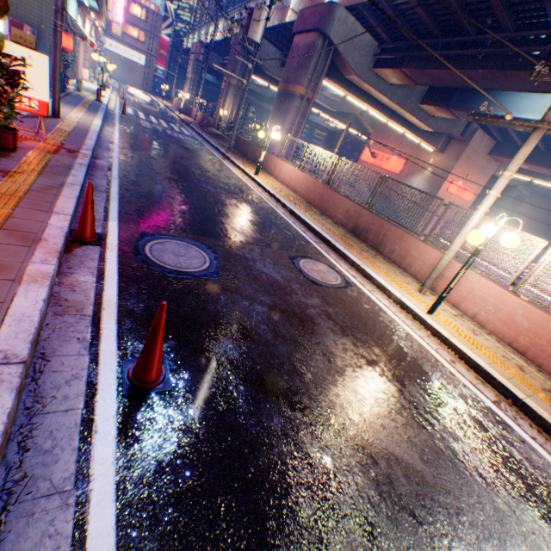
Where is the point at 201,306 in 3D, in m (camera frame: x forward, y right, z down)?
(3.69, -1.00, 0.42)

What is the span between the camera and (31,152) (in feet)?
18.0

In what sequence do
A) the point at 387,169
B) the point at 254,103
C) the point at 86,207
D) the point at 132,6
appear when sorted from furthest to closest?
the point at 254,103 > the point at 132,6 > the point at 387,169 > the point at 86,207

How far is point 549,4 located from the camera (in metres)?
9.44

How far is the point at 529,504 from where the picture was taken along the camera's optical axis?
292cm

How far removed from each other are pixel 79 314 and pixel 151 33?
6361 centimetres

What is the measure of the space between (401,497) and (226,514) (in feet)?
5.27

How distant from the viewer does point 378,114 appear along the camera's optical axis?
21.6 meters

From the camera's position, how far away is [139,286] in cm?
359

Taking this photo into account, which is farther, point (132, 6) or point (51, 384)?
point (132, 6)

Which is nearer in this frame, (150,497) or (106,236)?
(150,497)

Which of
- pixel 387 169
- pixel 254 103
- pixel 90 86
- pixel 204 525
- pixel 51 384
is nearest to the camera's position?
pixel 204 525

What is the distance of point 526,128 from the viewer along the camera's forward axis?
5816mm

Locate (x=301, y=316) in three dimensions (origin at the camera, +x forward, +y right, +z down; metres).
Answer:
(4.45, 0.42, 0.66)

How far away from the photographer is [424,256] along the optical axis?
7906 mm

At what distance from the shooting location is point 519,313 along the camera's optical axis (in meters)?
6.02

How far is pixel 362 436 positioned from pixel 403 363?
190cm

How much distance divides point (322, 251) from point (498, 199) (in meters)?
37.8

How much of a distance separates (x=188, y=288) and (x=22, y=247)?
186cm

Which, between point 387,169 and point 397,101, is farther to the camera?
point 387,169

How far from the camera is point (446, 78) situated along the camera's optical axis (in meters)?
14.6

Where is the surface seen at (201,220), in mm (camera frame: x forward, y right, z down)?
(6379, -1724, -1266)

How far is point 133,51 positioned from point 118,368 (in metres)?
63.9
